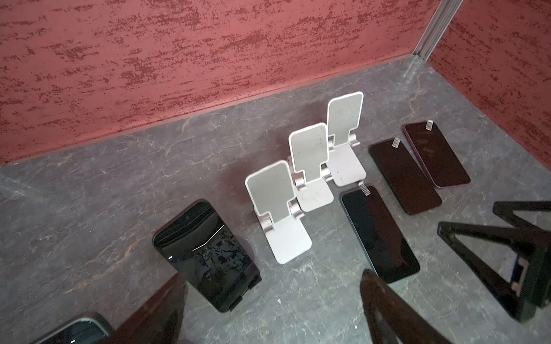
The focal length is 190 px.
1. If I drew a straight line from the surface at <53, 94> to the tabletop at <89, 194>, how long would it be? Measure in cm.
19.9 cm
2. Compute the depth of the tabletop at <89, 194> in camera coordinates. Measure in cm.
39.9 cm
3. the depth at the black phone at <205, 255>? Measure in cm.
24.0 cm
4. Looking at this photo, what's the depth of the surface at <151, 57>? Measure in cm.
39.0 cm
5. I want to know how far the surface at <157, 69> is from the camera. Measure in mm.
411 mm
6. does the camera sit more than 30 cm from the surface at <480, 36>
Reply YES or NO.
YES
